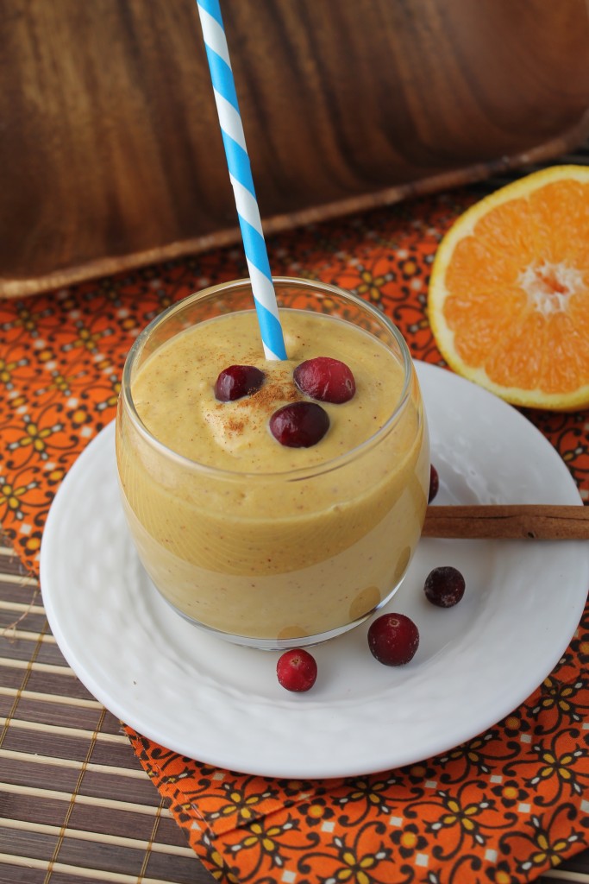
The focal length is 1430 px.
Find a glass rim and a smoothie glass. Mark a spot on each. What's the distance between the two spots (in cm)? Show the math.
Glass rim: at (277, 473), depth ~ 36.6 cm
Smoothie glass: at (270, 511), depth ~ 37.1 cm
Offset in the image plane ~ 1.0 cm
Depth offset = 37.1 - 36.6 = 0.5 cm
Straight-line distance = sqrt(offset in the image plane**2 + depth offset**2) = sqrt(1.0**2 + 0.5**2) = 1.1 cm
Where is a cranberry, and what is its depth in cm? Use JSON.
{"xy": [325, 379], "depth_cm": 39.1}
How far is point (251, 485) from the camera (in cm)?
37.1
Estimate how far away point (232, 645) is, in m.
0.42
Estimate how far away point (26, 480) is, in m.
0.50
